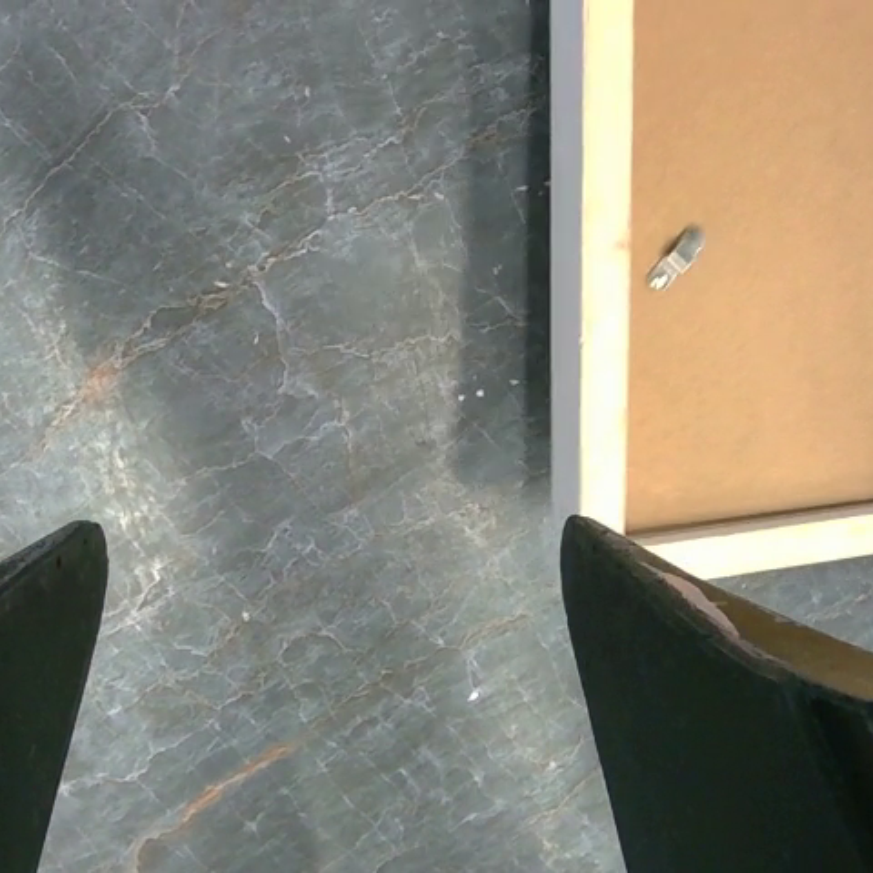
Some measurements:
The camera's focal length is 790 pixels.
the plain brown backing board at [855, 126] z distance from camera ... 27.9 centimetres
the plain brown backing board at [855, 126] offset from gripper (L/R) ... 18.8 centimetres right
